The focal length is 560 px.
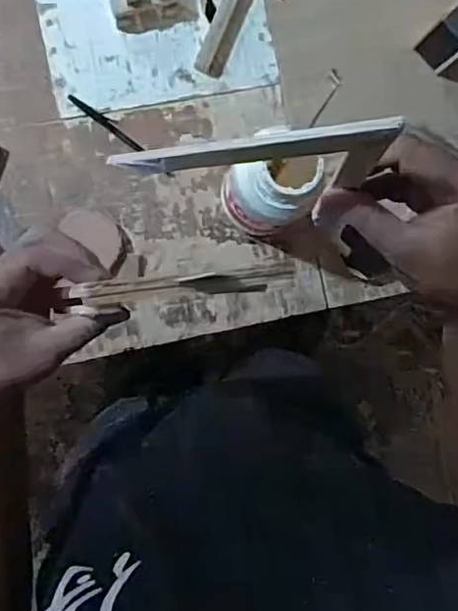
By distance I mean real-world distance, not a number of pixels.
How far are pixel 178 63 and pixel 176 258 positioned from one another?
0.239 meters

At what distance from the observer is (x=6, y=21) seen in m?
0.645

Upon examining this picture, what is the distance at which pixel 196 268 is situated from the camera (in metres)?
0.679

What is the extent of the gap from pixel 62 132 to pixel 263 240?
272 millimetres

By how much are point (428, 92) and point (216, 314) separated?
391 mm

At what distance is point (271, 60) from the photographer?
0.695 m

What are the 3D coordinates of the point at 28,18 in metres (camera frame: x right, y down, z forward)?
(-0.236, -0.339, 0.649)

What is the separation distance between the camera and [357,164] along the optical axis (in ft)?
1.052

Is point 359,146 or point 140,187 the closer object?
point 359,146

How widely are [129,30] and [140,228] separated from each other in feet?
0.781

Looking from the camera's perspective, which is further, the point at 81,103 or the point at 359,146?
the point at 81,103

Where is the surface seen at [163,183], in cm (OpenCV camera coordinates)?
(-7.9, -14.7, 67.4)

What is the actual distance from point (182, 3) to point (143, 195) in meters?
0.241

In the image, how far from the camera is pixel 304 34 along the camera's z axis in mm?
702

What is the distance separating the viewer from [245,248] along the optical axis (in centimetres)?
68.5

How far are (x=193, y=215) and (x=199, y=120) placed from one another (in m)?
0.114

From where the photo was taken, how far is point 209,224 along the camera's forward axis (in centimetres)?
68.3

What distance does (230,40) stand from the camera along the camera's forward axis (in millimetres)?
689

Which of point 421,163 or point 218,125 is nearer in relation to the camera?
point 421,163

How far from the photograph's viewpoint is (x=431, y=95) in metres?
0.718

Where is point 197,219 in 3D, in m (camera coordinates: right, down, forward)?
(-0.038, -0.106, 0.681)
